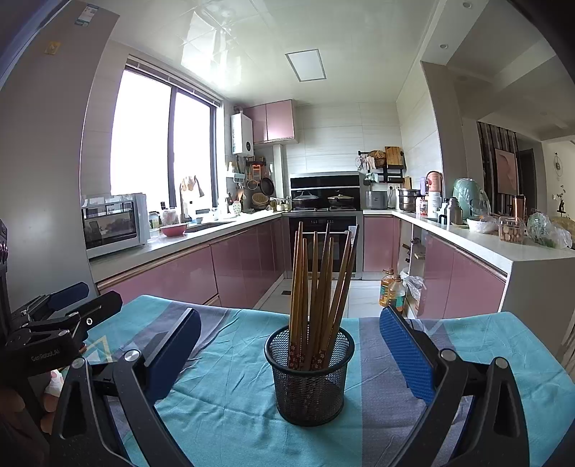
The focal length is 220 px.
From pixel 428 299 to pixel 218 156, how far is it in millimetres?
2457

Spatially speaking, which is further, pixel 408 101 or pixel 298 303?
pixel 408 101

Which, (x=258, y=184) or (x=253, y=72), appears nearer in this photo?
(x=253, y=72)

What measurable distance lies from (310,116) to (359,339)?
3033 millimetres

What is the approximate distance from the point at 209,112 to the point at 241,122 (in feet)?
1.37

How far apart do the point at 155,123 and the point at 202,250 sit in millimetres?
1278

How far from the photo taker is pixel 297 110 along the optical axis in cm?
264.8

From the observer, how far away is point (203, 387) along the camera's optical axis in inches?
9.56

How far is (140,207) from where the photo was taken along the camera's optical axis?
0.85 metres

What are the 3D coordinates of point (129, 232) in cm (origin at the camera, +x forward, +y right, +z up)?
(80.4, -71.4, 7.5)

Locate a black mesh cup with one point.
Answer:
(309, 374)

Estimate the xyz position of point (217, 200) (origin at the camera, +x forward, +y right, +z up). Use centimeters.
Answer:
(242.2, -82.3, 55.3)

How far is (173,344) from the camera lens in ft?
0.26

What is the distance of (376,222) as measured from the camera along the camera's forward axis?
2215 millimetres

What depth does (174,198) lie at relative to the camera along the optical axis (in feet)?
5.67

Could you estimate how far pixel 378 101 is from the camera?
2315mm

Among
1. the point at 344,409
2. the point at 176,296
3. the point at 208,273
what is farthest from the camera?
the point at 208,273

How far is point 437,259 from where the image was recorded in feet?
3.26
